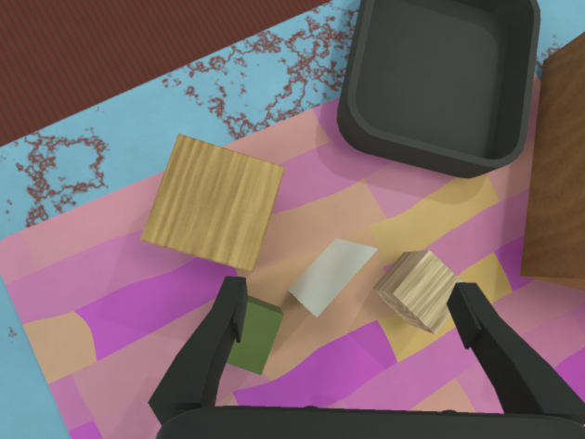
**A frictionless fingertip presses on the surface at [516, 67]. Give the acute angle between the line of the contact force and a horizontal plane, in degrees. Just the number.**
0

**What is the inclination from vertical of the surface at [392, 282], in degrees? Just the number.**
0

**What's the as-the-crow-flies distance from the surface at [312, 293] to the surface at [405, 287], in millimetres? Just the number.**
51

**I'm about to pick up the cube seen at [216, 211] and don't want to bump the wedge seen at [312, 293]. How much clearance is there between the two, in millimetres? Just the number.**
24

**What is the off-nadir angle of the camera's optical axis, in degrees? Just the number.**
10

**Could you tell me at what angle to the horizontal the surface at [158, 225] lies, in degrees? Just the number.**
0

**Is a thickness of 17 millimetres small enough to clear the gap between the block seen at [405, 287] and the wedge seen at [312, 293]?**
Yes

